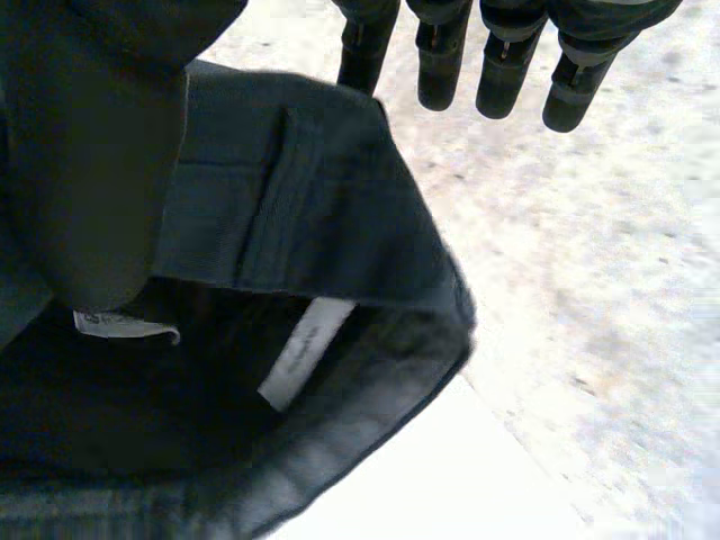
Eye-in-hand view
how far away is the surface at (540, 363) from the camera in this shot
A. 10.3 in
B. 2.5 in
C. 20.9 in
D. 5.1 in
C. 20.9 in
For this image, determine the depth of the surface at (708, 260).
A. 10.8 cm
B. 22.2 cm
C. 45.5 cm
C. 45.5 cm
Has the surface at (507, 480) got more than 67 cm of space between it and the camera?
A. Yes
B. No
B. No
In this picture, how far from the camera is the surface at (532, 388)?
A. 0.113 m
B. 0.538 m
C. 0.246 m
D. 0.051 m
B. 0.538 m
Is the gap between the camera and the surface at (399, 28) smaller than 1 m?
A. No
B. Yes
B. Yes
